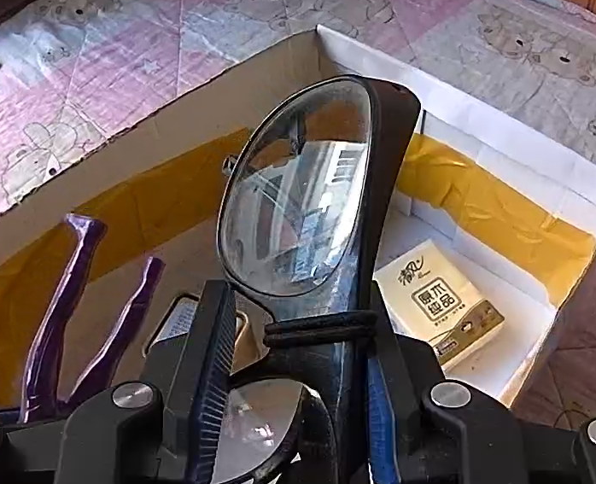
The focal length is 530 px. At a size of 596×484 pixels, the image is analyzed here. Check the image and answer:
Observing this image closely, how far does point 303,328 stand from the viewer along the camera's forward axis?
0.350 feet

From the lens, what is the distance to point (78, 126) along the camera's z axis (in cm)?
45.7

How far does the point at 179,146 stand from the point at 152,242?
2.68 inches

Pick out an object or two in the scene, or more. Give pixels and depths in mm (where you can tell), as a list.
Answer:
- yellow tissue pack [440, 307]: 300 mm
- glasses [303, 213]

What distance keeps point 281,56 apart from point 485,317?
203 millimetres

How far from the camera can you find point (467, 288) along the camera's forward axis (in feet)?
1.002

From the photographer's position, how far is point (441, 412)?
80mm

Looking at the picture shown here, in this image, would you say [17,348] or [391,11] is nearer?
[17,348]

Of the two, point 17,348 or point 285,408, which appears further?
point 17,348

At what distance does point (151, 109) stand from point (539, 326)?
375 mm

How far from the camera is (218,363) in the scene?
0.099m

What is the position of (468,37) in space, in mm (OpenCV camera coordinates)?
(186, -215, 513)

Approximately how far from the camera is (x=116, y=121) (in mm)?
457

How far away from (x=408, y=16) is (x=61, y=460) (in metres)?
0.574

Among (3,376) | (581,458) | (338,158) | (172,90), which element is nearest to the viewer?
(581,458)

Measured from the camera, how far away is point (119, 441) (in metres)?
0.073

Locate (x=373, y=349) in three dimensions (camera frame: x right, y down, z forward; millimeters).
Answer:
(14, 21, 98)

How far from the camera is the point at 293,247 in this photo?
0.131 m
